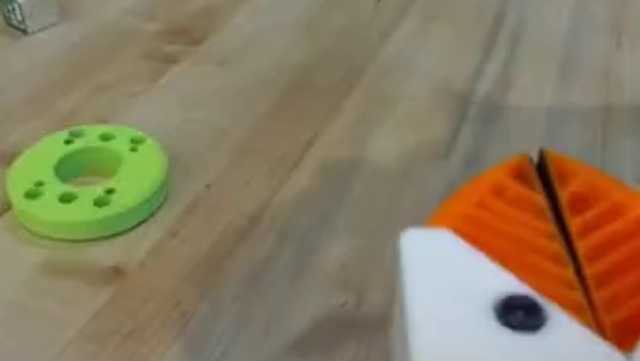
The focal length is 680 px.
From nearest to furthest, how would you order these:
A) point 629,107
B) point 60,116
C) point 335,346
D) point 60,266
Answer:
1. point 335,346
2. point 60,266
3. point 60,116
4. point 629,107

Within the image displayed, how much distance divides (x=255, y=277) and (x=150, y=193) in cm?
8.0

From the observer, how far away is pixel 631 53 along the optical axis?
0.590 m

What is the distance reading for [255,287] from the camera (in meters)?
0.370

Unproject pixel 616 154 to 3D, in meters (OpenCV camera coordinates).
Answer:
(0.213, -0.019, 0.473)

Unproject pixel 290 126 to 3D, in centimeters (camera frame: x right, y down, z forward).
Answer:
(-2.0, -3.8, 48.2)

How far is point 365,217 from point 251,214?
6.8cm

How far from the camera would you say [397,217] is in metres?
0.415

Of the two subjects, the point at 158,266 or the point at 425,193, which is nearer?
the point at 158,266

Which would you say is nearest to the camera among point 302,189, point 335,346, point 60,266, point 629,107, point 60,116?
point 335,346

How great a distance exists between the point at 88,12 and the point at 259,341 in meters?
0.378

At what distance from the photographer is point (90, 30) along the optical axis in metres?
0.574

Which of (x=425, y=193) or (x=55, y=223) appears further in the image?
(x=425, y=193)

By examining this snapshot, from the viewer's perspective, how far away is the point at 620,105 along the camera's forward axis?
1.716 feet

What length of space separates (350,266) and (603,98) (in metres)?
0.281

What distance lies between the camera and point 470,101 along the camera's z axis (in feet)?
1.699

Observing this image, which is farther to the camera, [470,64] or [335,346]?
[470,64]

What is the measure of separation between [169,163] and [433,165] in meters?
0.173

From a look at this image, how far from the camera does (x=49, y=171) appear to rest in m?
0.406

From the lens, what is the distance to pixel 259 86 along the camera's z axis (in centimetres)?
52.0

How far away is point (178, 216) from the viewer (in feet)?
1.343

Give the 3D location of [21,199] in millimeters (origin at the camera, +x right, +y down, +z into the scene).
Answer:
(-162, 10, 387)

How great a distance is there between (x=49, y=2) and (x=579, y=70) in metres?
0.442
